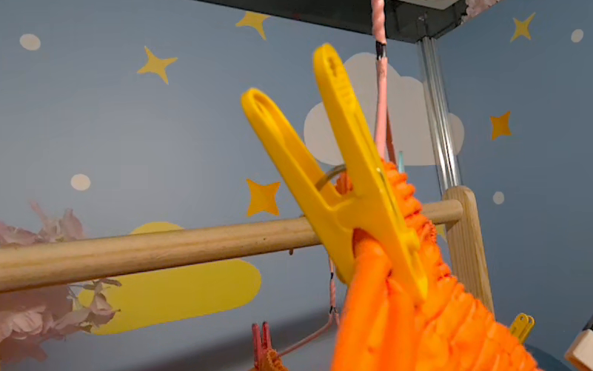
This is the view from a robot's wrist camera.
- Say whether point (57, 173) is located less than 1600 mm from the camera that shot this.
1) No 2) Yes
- 2
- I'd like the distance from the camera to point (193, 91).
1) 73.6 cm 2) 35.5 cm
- 1
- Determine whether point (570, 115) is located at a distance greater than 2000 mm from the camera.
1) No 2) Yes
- 1
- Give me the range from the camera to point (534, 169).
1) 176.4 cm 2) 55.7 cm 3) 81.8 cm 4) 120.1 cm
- 3
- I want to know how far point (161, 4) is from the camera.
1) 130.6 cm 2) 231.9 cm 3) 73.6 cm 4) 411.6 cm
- 3
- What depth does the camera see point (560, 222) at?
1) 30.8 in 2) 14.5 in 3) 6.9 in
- 1
